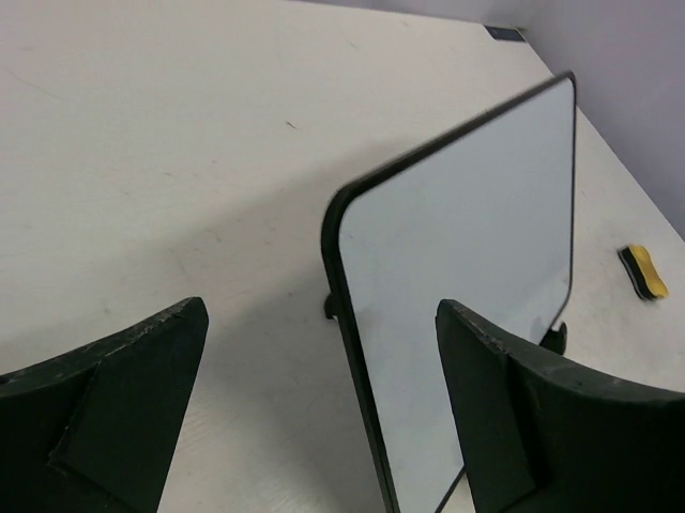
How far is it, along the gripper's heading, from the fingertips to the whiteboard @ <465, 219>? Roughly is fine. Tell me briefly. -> Still 83 millimetres.
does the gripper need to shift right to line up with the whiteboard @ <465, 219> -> Yes.
